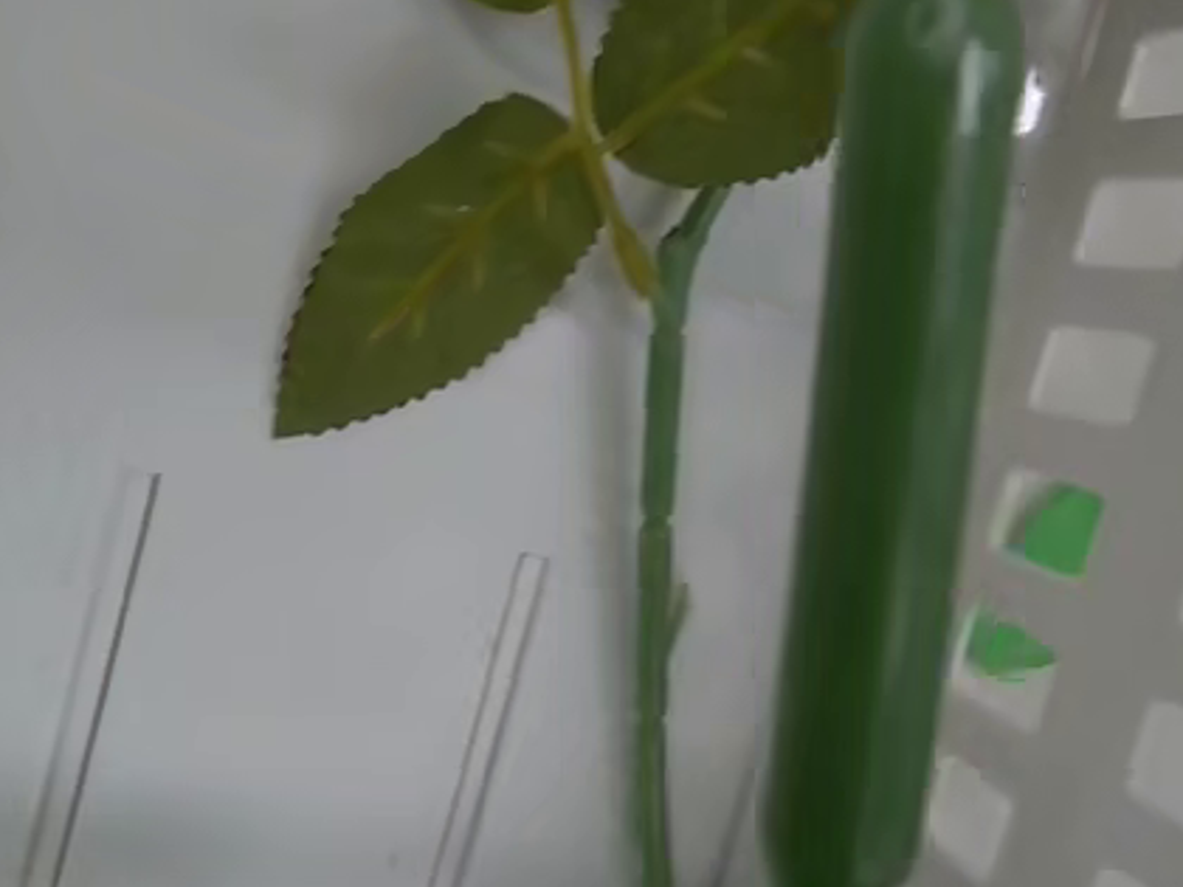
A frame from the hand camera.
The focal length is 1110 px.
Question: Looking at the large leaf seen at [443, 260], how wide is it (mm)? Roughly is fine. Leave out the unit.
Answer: 29

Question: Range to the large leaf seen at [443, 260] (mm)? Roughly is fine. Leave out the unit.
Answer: 158

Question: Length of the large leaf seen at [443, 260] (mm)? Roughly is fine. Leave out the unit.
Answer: 53

